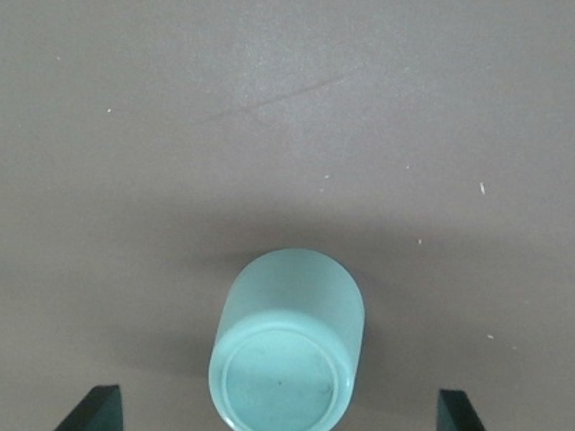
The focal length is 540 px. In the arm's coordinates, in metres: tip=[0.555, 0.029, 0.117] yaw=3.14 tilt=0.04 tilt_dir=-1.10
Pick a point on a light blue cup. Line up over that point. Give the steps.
Light blue cup: pixel (284, 361)
Where the gripper would land: (292, 358)
Offset right in the image ≈ -0.003 m
Offset up in the image ≈ -0.001 m
Image right, in the arm's axes = (cos(yaw), sin(yaw)) = (cos(3.14), sin(3.14)) = (-1.000, 0.002)
Image up, in the arm's axes = (-sin(yaw), cos(yaw)) = (-0.002, -1.000)
Move = offset right × image right + offset up × image up = -0.003 × (-1.000, 0.002) + (-0.001) × (-0.002, -1.000) = (0.003, 0.001) m
Target = tip + move = (0.555, 0.029) + (0.003, 0.001) = (0.558, 0.030) m
Distance to move = √(0.003² + 0.001²) = 0.003 m
Lined up already (within 0.02 m)? 0.003 < 0.02, so yes
